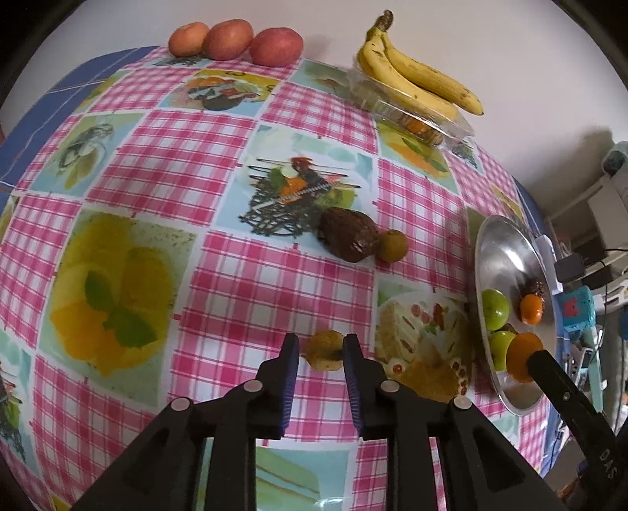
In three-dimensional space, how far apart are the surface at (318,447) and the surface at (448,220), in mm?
about 242 millimeters
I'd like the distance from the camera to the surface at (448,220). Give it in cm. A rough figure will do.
about 23 centimeters
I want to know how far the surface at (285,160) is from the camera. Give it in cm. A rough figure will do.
about 19 centimeters
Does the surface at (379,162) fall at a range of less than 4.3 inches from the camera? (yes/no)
no
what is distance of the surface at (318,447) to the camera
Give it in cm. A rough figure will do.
about 12 centimeters
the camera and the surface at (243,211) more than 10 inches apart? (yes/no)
no
